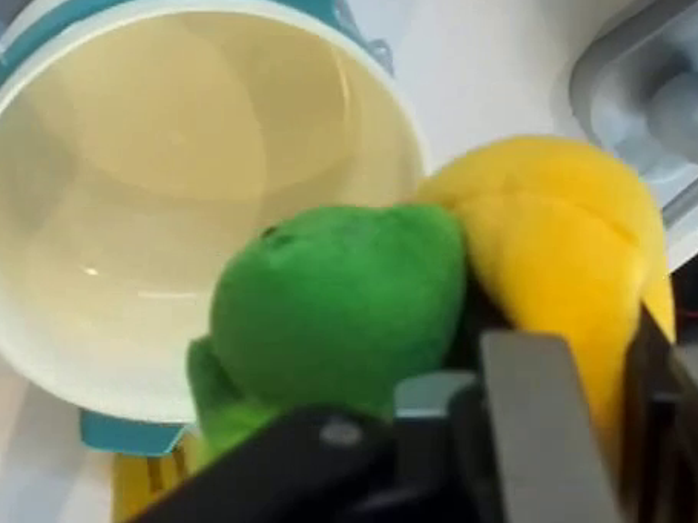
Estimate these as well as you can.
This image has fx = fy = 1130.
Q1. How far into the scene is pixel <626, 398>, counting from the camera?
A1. The estimated depth of pixel <626, 398> from the camera is 0.16 m.

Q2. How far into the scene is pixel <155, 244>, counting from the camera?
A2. The estimated depth of pixel <155, 244> from the camera is 0.35 m.

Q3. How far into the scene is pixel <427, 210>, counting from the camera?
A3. The estimated depth of pixel <427, 210> from the camera is 0.16 m.

